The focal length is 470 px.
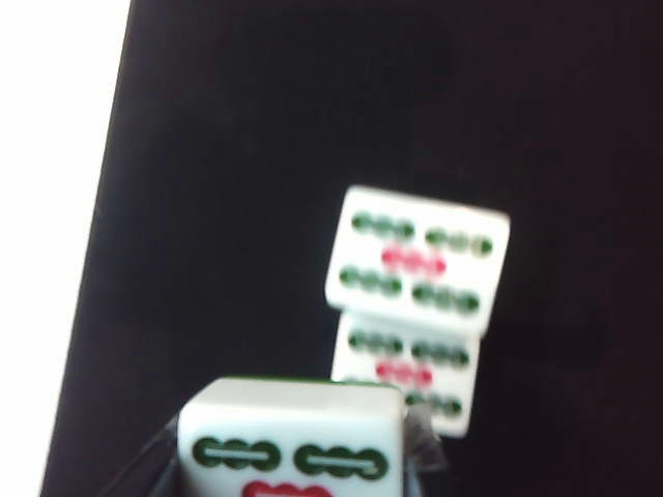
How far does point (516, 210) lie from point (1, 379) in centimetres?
22.2

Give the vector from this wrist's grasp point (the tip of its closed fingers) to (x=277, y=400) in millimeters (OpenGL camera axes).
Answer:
(-3, 9, 3)

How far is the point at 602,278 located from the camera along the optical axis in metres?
0.16

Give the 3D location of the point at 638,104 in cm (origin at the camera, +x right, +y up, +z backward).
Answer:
(9.9, 4.9, -15.7)

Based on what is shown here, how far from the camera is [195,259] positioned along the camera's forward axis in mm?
184

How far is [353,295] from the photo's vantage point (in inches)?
5.12

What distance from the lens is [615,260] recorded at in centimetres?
15.9

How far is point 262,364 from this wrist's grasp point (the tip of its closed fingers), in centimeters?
8.8

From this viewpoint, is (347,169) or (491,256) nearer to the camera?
(491,256)

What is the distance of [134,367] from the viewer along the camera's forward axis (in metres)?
0.19

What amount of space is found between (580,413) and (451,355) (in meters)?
0.05

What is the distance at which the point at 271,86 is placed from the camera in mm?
178

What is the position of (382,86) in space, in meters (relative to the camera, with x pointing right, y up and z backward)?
(0.015, 0.059, -0.171)

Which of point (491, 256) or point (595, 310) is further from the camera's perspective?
point (595, 310)

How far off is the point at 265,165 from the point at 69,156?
0.280 feet

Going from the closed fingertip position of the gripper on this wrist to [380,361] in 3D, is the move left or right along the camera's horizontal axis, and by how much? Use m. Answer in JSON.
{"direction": "right", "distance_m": 0.022}

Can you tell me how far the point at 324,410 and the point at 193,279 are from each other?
0.11 meters

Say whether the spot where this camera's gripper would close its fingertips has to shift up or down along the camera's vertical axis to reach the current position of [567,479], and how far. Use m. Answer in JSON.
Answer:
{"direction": "down", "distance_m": 0.042}

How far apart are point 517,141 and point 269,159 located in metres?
0.09

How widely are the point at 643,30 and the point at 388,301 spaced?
12.7cm

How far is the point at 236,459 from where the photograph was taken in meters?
0.09

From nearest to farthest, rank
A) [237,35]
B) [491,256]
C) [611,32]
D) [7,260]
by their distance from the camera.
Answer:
[491,256] < [611,32] < [237,35] < [7,260]

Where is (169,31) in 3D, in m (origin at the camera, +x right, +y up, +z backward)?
(-0.067, 0.085, -0.185)

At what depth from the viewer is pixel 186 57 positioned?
0.602 ft

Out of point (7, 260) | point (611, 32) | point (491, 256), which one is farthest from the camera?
point (7, 260)

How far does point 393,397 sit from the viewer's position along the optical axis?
9.2 centimetres

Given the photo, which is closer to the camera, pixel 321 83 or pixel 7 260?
pixel 321 83
